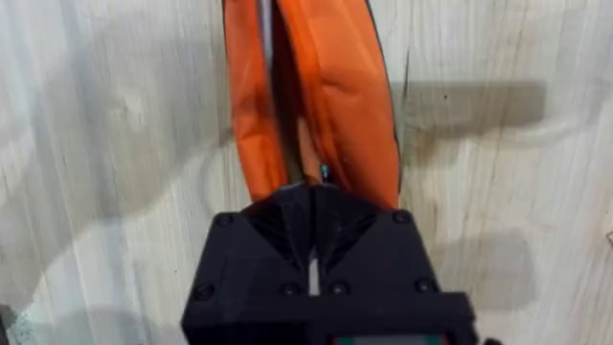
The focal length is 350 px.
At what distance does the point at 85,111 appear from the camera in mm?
277

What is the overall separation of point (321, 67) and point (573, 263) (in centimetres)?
23.1

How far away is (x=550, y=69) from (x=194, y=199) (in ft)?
0.880

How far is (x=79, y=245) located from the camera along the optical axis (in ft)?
1.023

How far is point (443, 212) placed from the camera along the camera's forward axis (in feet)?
0.839

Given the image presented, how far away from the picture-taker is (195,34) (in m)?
0.249

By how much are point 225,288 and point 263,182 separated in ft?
0.300

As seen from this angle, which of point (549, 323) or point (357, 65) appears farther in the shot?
point (549, 323)

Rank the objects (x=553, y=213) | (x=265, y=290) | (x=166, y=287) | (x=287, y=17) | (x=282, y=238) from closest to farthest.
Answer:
(x=265, y=290), (x=282, y=238), (x=287, y=17), (x=553, y=213), (x=166, y=287)

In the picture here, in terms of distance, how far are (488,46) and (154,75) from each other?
0.763 ft

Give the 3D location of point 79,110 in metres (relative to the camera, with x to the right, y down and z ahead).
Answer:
(-0.184, -0.045, 0.277)

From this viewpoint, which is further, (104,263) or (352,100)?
(104,263)

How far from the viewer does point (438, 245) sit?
26.3 cm

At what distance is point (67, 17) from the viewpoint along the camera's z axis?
259 millimetres

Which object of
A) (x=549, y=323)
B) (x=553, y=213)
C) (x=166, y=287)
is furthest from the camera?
(x=166, y=287)

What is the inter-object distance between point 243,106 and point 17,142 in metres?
0.230

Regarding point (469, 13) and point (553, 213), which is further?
point (553, 213)

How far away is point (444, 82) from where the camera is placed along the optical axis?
23.3 centimetres

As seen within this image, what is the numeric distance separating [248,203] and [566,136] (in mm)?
228

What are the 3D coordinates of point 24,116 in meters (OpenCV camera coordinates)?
(-0.234, -0.042, 0.286)

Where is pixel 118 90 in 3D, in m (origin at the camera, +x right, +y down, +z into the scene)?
(-0.148, -0.059, 0.268)

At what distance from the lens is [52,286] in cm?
32.9

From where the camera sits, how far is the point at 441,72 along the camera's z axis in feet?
0.760
